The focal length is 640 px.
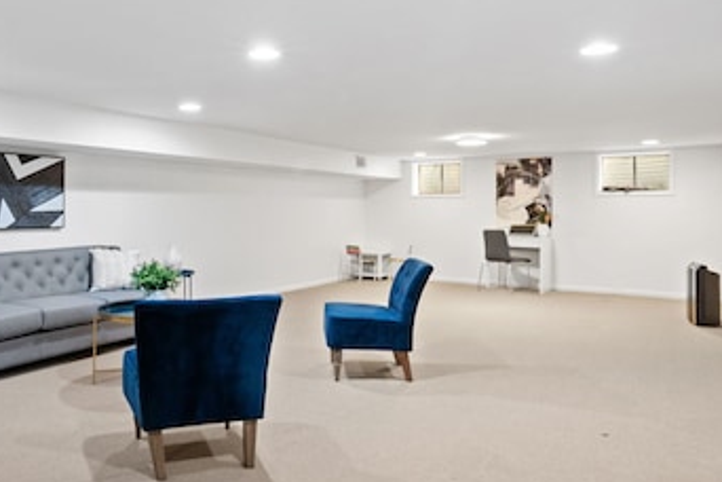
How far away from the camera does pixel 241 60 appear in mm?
3869

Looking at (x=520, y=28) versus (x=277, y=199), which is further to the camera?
(x=277, y=199)

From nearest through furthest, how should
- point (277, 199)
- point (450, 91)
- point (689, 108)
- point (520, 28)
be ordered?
point (520, 28) < point (450, 91) < point (689, 108) < point (277, 199)

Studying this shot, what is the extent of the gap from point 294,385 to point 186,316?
6.43ft

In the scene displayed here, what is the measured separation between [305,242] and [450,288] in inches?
94.6

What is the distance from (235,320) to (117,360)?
2.71m

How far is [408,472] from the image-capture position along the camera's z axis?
10.8 feet

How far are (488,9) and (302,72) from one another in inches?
62.0

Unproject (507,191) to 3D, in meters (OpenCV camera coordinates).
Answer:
(2.29, -0.84, 11.04)

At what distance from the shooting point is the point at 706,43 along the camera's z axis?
153 inches

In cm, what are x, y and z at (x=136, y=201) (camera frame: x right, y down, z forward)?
(-252, -44, 680)

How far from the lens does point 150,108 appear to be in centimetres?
550

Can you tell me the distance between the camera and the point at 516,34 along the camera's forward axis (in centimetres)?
355

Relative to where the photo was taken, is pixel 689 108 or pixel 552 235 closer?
pixel 689 108

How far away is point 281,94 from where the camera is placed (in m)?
5.05

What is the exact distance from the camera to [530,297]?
32.5ft

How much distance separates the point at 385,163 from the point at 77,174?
20.0 ft

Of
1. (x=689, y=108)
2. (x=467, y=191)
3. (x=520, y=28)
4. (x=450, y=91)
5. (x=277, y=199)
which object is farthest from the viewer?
(x=467, y=191)

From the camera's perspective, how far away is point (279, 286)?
379 inches

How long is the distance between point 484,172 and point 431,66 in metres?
7.11

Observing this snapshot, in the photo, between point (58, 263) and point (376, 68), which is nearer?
point (376, 68)

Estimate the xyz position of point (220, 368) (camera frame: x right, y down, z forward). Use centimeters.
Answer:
(-70, 62, 309)

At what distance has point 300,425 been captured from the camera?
12.7ft
